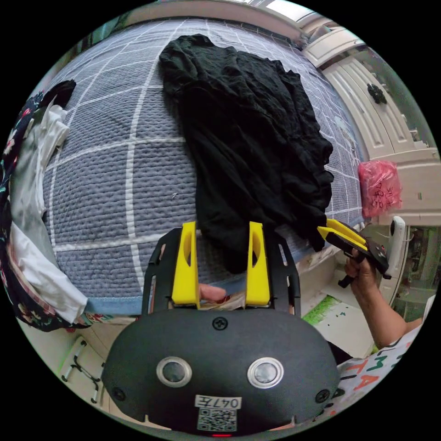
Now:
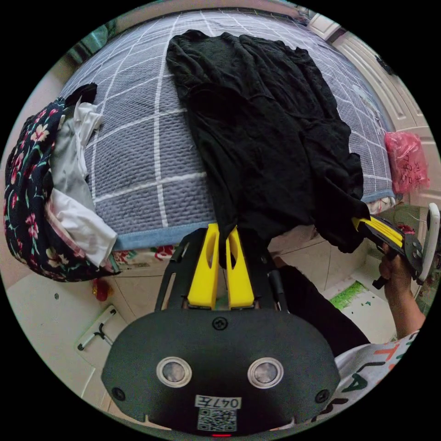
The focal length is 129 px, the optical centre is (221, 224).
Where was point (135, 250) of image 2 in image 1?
[111, 315]
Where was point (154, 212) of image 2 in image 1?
[129, 278]
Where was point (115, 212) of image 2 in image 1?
[80, 271]
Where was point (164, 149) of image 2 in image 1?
[138, 195]
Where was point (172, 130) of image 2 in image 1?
[149, 167]
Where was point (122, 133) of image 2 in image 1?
[86, 161]
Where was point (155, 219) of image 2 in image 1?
[132, 285]
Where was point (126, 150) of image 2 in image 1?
[89, 189]
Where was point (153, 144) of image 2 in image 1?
[124, 184]
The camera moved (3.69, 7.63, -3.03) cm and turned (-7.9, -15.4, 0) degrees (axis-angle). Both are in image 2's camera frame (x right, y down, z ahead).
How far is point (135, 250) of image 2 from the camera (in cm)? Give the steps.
Match in image 1: (111, 315)
Lens distortion: too large to triangulate
Depth by eye ≈ 23.2 cm
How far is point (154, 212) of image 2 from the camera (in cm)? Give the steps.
Match in image 1: (129, 278)
Lens distortion: too large to triangulate
Depth by eye ≈ 22.1 cm
